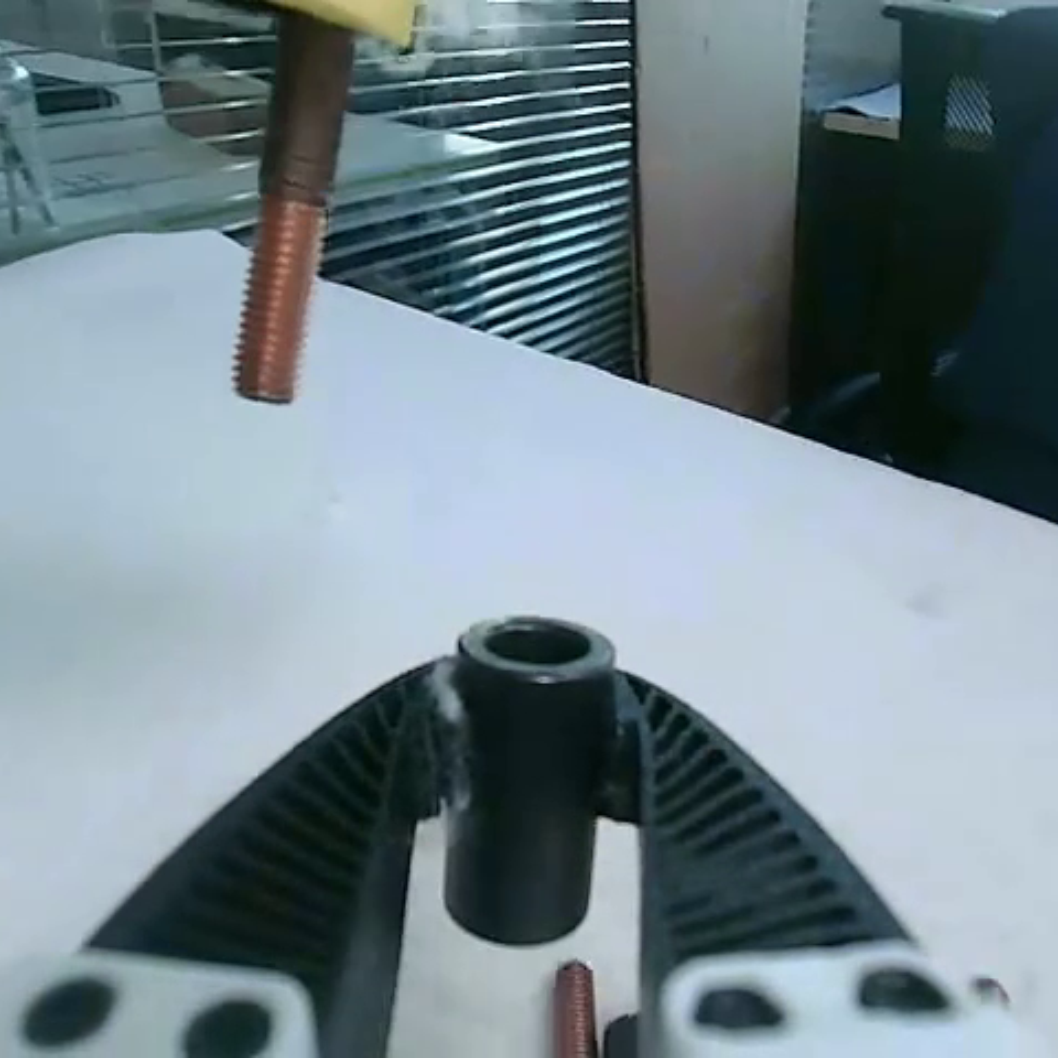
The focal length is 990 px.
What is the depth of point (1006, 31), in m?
0.479
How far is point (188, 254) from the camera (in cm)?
71.5
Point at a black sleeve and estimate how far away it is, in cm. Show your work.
Pixel: (525, 807)
Opposite edges: (477, 934), (542, 617)
Apparent span = √((542 − 477)² + (934 − 617)²) = 324 px
Real span ≈ 4.1 cm
Distance = focal length × real span / apparent span = 990 × 4.1 / 324 = 12.5 cm
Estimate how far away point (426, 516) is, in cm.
42.2
